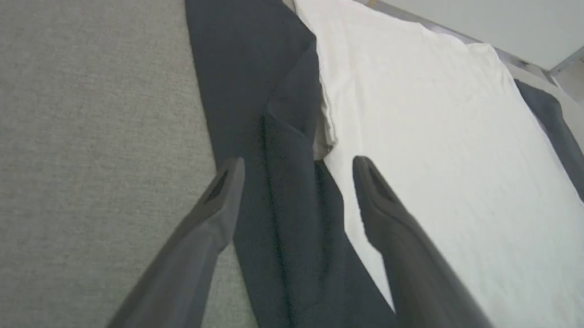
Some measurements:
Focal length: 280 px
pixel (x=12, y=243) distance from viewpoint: 5.0 in
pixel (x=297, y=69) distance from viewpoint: 9.2 in
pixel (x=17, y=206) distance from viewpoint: 5.3 in
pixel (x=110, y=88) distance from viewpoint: 6.9 in
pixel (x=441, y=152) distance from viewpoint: 10.5 in
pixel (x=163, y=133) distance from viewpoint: 6.9 in
